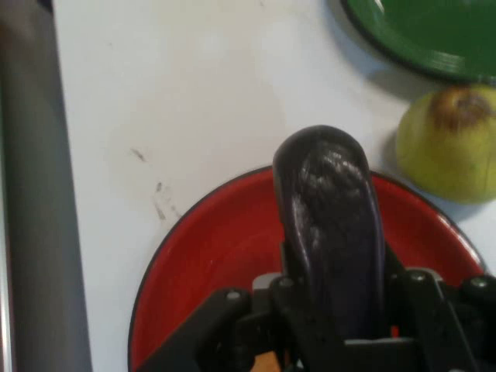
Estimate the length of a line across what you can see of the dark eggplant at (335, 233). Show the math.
Actual size: about 3.3 cm
Opposite edges: (285, 241), (381, 226)
Size in the image = sqrt((381 - 285)^2 + (241 - 226)^2) = 97 px
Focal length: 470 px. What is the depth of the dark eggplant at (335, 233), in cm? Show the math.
Distance = focal length * actual size / size in the image = 470 * 3.3 / 97 = 16.0 cm
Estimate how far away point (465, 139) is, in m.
0.257
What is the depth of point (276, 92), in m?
0.376
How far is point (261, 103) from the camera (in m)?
0.377
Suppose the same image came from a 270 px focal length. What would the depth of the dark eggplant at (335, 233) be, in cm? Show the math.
Distance = focal length * actual size / size in the image = 270 * 3.3 / 97 = 9.2 cm
